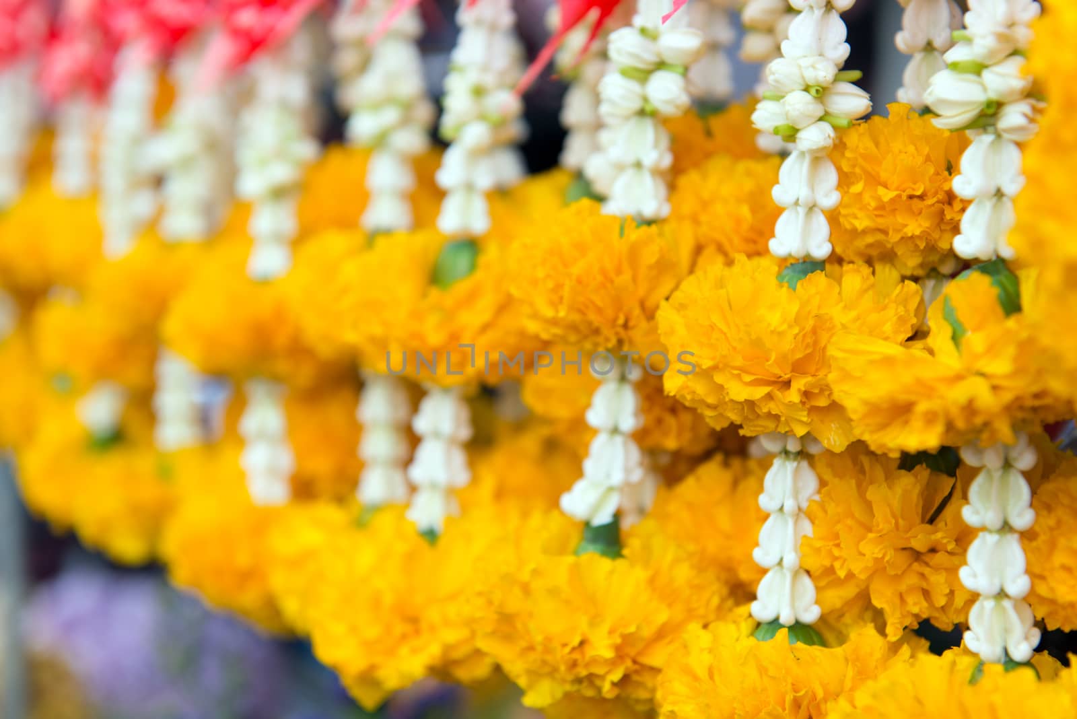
[request] What's the camera's distance to the hanging flower strand at [1001, 553]? Reply in plain English.
[reply] 401 millimeters or so.
[request] How far does point [931, 378] sit from the hanging flower strand at [1001, 553]? Reply in plain English.
[reply] Best guess: 57 millimeters.
[request] Say how far point [651, 186] is from point [260, 301]. Reply in plain English.
[reply] 183 millimeters
[request] 300 millimeters — is point [676, 36] closer than that to the camera? True or false?
[reply] False
